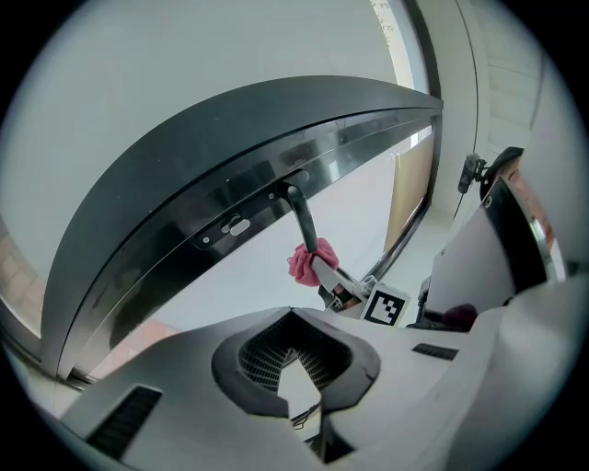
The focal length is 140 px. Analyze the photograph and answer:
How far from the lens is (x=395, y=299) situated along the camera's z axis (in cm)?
17.8

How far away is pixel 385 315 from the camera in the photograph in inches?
7.02

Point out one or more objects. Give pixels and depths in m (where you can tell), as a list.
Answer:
- cloth (305, 261): 0.282 m
- handle (301, 216)

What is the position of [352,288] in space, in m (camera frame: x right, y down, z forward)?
(0.107, 0.105, 0.233)

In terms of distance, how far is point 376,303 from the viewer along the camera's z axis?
19.1cm

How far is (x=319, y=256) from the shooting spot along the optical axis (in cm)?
28.2

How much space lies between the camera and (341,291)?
24.1 centimetres

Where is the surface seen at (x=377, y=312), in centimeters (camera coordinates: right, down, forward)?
(13.4, 13.1, 18.6)

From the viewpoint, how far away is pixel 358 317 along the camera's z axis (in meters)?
0.201

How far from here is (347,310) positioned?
21.7cm

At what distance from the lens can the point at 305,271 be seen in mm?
279
